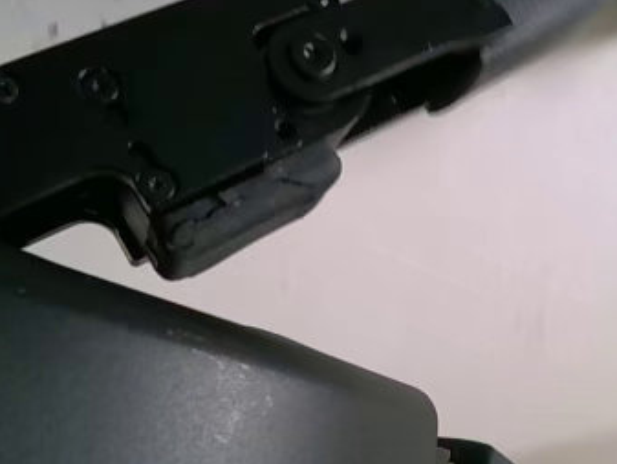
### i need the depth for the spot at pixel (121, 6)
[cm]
27.0 cm

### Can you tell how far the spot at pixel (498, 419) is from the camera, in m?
0.560 m

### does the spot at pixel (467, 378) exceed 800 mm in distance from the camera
Nope

